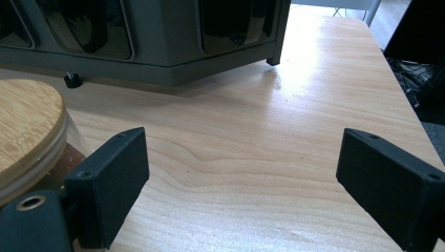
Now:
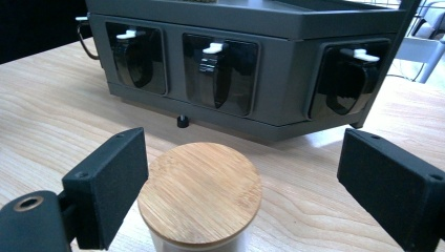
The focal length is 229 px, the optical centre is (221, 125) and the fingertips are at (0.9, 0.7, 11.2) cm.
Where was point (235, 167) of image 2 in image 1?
[32, 103]
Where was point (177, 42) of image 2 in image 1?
out of view
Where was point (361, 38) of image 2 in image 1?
out of view
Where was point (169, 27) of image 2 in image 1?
out of view
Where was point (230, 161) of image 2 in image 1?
[30, 97]
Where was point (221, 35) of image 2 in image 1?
out of view
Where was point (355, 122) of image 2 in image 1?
[270, 57]
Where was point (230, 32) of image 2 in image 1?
out of view
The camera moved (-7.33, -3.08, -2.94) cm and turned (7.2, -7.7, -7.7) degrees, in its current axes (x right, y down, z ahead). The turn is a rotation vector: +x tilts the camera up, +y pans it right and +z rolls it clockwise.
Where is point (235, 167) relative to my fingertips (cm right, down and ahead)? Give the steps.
Match in image 1: (32, 103)
Lens distortion: small
Without the rotation = (32, 103) rotated by (-7.2, 7.7, 7.7) degrees = (82, 112)
Disparity in x = 82 - 235 = -153 px
Pixels from centre = 82 - 221 = -139 px
Depth = (focal length · move right - pixels from centre · move ahead) / disparity = (229 · (-7.33) - (-139) · (-2.94)) / (-153) = (-1678.57 - 408.66) / (-153) = -2087.23 / (-153) = 13.6 cm
Right of the camera = (x - centre x) · depth / focal length = (235 - 221) · 13.6 / 229 = 0.8 cm
Down from the camera = (y - centre y) · depth / focal length = (167 - 125) · 13.6 / 229 = 2.5 cm
Offset = (right, down, depth) - fingertips = (0.8, 2.5, 13.6) - (0.9, 0.7, 11.2) = (-0.1, 1.8, 2.4) cm
Is that point where the fingertips would close? no
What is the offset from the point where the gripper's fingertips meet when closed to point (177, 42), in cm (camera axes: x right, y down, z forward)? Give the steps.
Match in image 1: out of view, so can't triangulate
Depth ≈ 24.3 cm
Right of the camera = (x - centre x) · depth / focal length = (177 - 221) · 24.3 / 229 = -4.7 cm
Down from the camera = (y - centre y) · depth / focal length = (42 - 125) · 24.3 / 229 = -8.8 cm
Offset = (right, down, depth) - fingertips = (-4.7, -8.8, 24.3) - (0.9, 0.7, 11.2) = (-5.6, -9.5, 13.1) cm
Is that point where the fingertips would close? no
